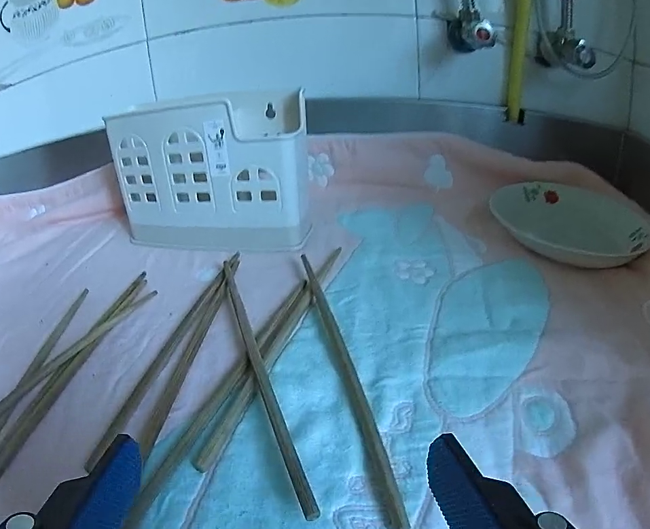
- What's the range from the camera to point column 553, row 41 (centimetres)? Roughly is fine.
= 41
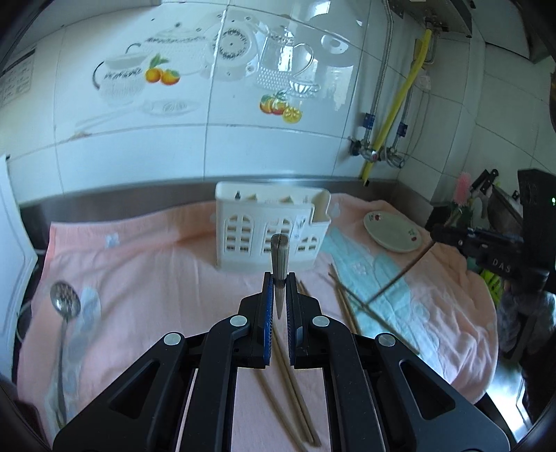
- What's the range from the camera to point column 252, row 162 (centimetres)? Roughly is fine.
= 44
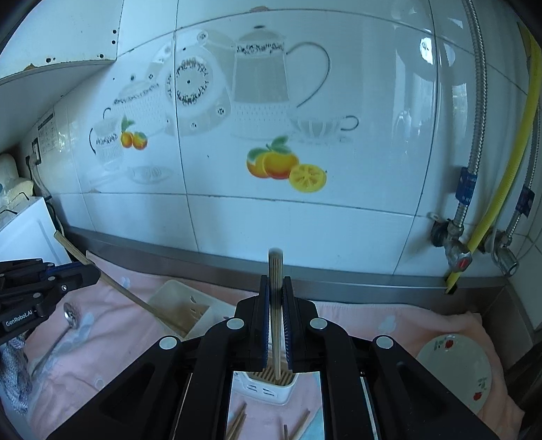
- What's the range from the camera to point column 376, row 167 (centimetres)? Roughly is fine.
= 23
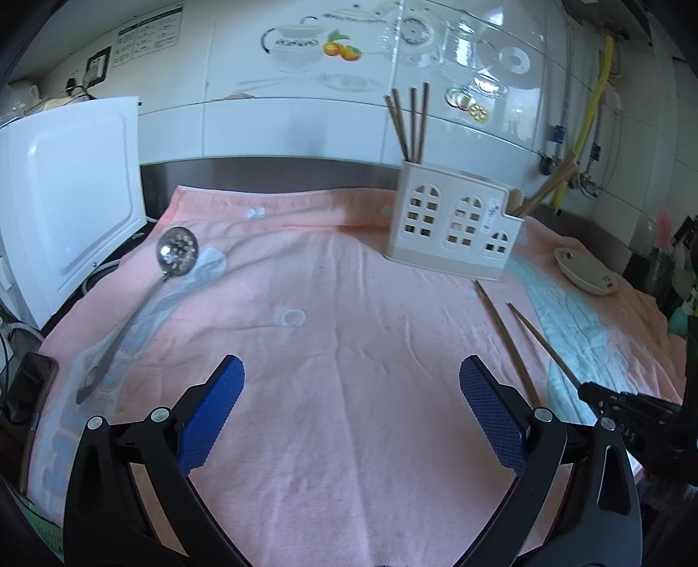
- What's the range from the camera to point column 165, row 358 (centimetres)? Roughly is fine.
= 18
